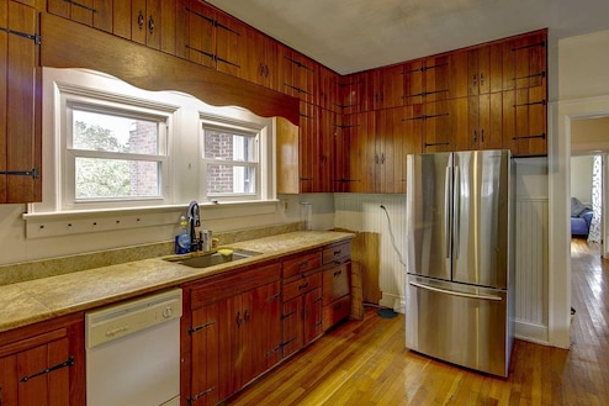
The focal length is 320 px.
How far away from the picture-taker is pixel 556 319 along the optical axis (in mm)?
2934

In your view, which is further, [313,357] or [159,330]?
[313,357]

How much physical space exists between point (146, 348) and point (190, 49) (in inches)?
76.2

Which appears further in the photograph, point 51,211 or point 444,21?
point 444,21

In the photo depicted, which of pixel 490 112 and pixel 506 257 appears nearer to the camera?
pixel 506 257

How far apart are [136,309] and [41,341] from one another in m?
0.38

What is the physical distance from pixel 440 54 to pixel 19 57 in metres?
3.34

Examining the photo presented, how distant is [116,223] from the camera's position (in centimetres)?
221

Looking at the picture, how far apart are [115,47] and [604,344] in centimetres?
459

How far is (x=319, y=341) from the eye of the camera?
313cm

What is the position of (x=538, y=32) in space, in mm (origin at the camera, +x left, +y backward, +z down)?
(-2048, -2712, -1492)

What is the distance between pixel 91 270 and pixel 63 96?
108 centimetres

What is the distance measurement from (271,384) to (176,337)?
0.96m

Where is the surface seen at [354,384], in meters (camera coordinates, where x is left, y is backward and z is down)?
(-0.38, -2.49, 1.36)

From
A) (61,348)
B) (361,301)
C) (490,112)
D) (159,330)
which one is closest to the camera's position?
(61,348)

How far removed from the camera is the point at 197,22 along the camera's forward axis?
7.60 ft

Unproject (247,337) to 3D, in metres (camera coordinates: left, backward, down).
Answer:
(0.40, -2.33, 0.94)

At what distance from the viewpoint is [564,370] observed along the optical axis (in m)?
2.59

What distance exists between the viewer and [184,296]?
194cm

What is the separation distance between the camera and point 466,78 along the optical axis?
10.2ft

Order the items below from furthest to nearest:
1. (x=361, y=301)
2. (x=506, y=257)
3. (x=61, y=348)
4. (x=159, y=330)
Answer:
(x=361, y=301) > (x=506, y=257) > (x=159, y=330) > (x=61, y=348)

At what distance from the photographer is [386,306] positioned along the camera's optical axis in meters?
3.99

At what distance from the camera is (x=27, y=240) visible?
1861mm
